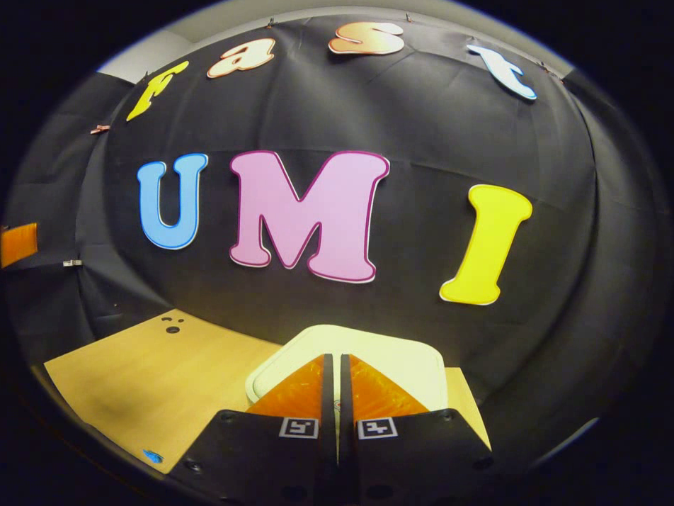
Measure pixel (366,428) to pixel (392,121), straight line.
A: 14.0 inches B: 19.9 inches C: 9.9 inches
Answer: B
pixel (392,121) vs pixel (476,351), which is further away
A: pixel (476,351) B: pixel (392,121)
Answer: A
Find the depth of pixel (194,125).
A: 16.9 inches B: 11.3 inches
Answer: A
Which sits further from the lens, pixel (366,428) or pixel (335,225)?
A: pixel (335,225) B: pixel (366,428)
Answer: A
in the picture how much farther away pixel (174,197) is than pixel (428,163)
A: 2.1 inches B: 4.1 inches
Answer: B
